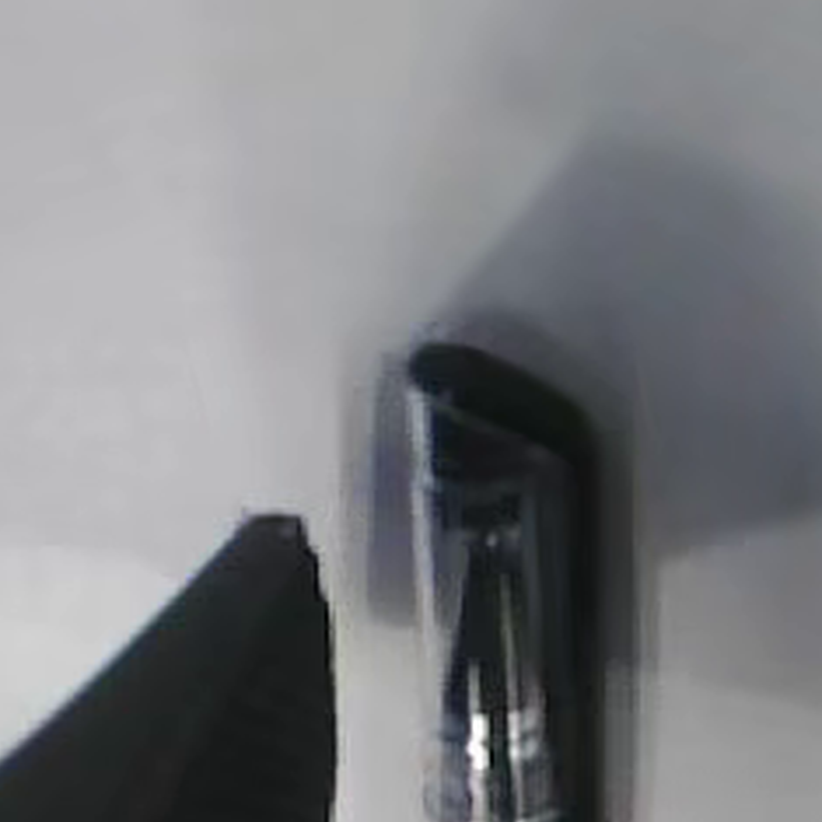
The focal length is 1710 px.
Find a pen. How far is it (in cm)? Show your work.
Location: (505, 449)
Endpoints: (427, 727), (595, 719)
Size in pixels = √((595 - 427)² + (727 - 719)²) = 168 px
Actual size ≈ 1.2 cm
Distance = focal length × actual size / size in pixels = 1710 × 1.2 / 168 = 12.2 cm
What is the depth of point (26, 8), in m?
0.121
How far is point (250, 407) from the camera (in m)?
0.127
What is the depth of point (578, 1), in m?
0.116
